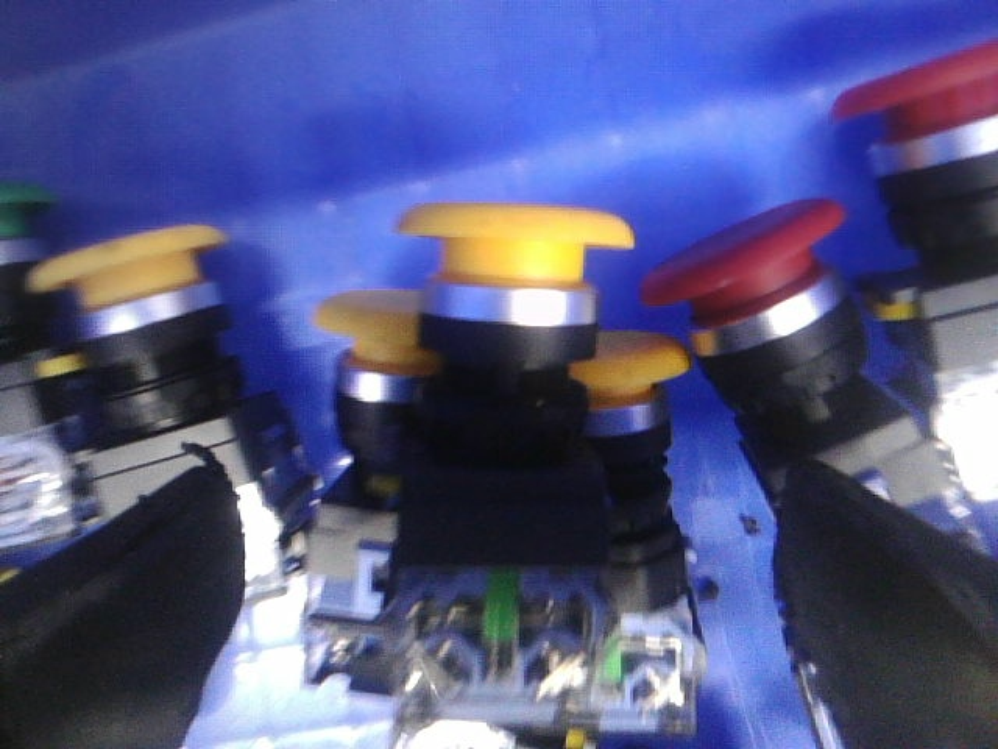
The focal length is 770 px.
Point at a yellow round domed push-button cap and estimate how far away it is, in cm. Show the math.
Pixel: (496, 242)
Opposite edges: (444, 243), (631, 247)
Span in the image = √((631 - 444)² + (247 - 243)²) = 187 px
Actual span ≈ 2.8 cm
Depth = focal length · actual span / span in the image = 770 · 2.8 / 187 = 11.5 cm
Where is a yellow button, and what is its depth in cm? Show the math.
Pixel: (379, 319)
Opposite edges: (377, 291), (377, 370)
Span in the image = 370 - 291 = 79 px
Actual span ≈ 1.5 cm
Depth = focal length · actual span / span in the image = 770 · 1.5 / 79 = 14.6 cm
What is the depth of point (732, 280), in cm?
12.9
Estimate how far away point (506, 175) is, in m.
0.169
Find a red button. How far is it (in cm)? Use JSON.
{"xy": [739, 272], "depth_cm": 12.8}
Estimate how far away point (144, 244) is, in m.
0.147
